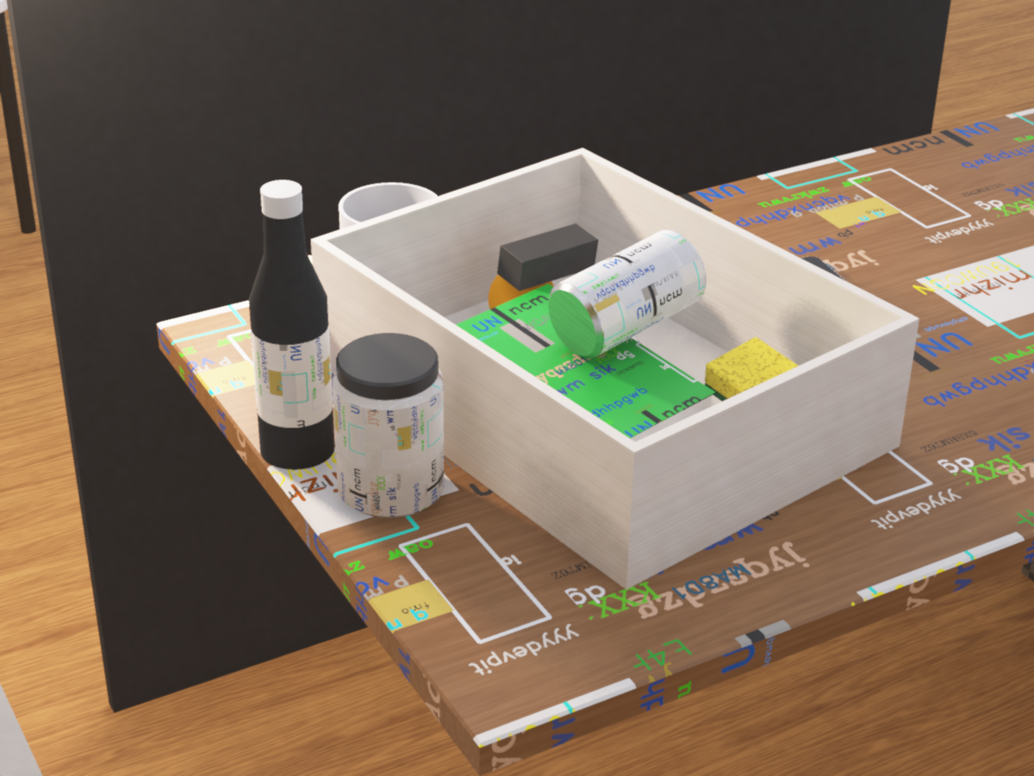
1. The block at pixel (547, 257) closer than the jar at pixel (389, 425)? Answer yes or no.
No
2. Find the distance between the can at pixel (626, 293) and the spot at pixel (466, 248). Tell me briefly.
Approximately 0.23 meters.
3. If I'm looking through this camera, how far away is the can at pixel (626, 293)? Tell me briefly.
1.41 meters or so.
4. the depth at the spot at pixel (601, 403)? Tell me briefly.
1.39 meters, roughly.
5. What depth does the camera see the spot at pixel (613, 436) at? Tell me briefly.
Around 1.23 meters.
